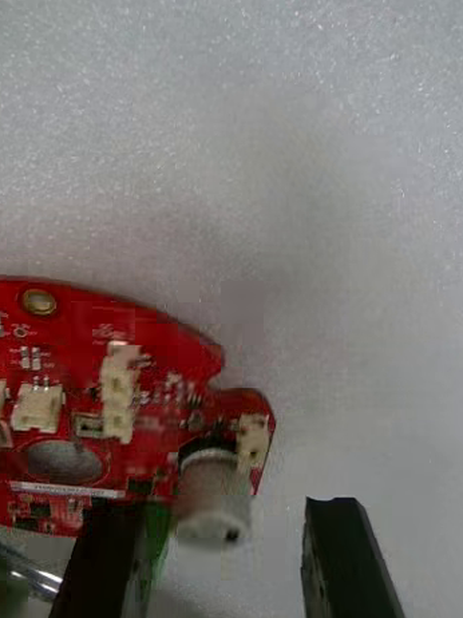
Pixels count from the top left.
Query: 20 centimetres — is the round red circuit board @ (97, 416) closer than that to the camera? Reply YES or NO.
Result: YES
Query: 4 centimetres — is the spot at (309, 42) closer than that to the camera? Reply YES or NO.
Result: NO
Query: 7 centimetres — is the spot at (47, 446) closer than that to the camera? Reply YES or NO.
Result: NO
